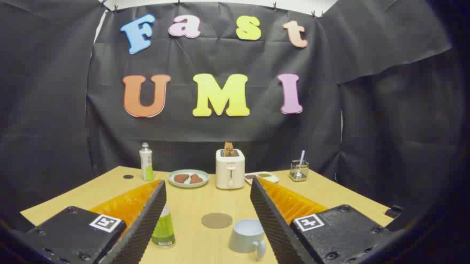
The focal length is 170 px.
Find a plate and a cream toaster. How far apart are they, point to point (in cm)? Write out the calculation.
Plate: at (188, 178), depth ~ 76.5 cm
Cream toaster: at (230, 168), depth ~ 66.3 cm
Gap across the image ~ 21.1 cm
Depth gap = 76.5 - 66.3 = 10.2 cm
Distance = sqrt(gap across the image**2 + depth gap**2) = sqrt(21.1**2 + 10.2**2) = 23.4 cm
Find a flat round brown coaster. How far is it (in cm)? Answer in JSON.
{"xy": [217, 220], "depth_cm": 40.3}
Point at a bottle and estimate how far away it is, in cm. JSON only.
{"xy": [163, 230], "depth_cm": 25.0}
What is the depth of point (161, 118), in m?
1.010
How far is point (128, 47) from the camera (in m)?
1.069
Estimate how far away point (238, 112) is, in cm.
103.0
